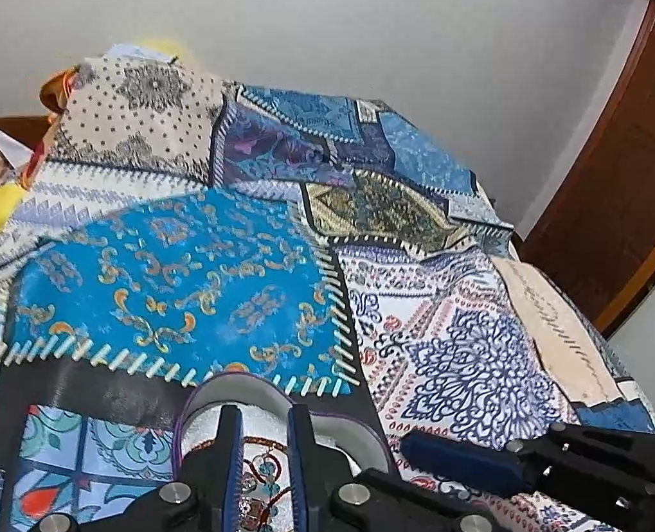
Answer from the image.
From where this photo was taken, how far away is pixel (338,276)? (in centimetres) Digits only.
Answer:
30.5
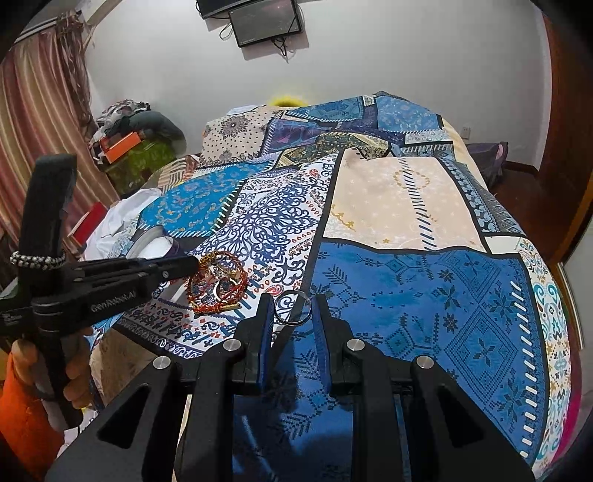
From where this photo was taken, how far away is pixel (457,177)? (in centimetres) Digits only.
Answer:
24.5
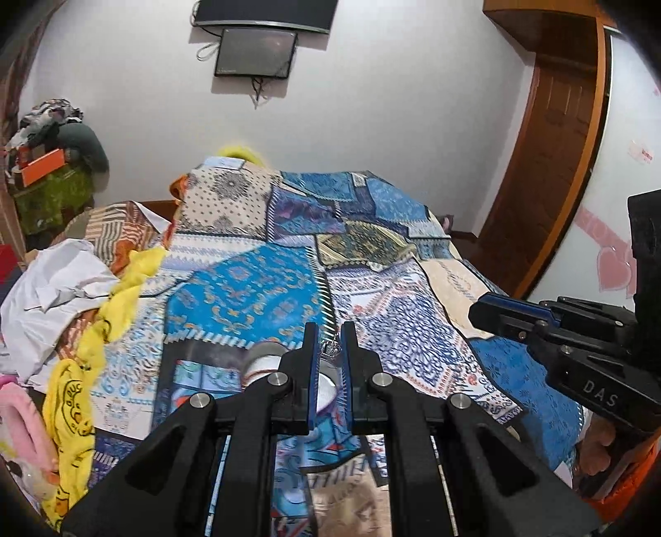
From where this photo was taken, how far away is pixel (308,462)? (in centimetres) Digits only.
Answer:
17.7
